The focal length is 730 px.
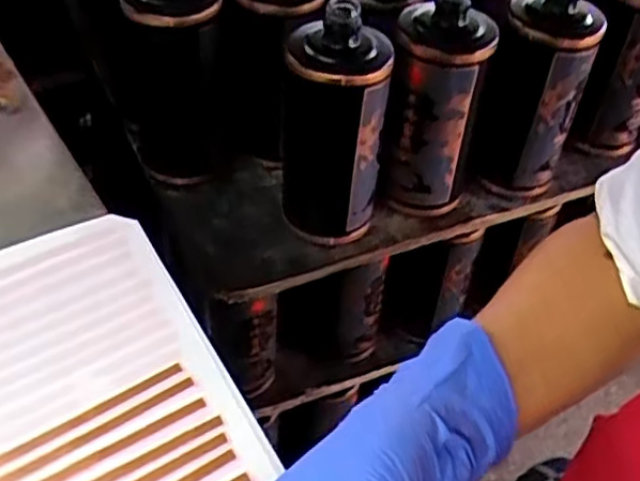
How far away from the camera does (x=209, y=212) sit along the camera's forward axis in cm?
65.5

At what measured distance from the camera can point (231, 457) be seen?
0.369 metres

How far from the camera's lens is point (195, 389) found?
15.62 inches

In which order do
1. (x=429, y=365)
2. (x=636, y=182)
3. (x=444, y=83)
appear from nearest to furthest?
1. (x=429, y=365)
2. (x=636, y=182)
3. (x=444, y=83)

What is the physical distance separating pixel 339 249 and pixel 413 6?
0.208m

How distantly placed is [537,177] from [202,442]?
43.4 cm

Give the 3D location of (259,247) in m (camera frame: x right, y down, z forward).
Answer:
(-0.052, 0.006, 0.630)

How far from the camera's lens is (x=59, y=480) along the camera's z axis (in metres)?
0.363

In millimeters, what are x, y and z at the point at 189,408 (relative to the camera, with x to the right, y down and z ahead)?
(-69, 89, 389)

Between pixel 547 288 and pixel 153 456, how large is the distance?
0.213 m

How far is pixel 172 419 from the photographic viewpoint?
384 mm

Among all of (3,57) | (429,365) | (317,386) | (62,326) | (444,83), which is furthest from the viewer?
(317,386)

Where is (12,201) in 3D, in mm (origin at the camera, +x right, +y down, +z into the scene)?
(-211, -26, 505)

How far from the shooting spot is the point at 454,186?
63.9 cm

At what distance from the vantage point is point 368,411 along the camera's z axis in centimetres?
28.9

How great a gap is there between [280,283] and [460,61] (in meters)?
0.226

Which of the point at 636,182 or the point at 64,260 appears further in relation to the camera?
the point at 64,260

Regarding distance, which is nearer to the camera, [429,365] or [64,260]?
[429,365]

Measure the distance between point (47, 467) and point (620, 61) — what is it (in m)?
0.576

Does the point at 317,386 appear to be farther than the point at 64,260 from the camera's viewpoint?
Yes

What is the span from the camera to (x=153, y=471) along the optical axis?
0.365 metres

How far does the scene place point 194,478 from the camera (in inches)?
14.29

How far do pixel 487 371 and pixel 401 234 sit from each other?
344 mm
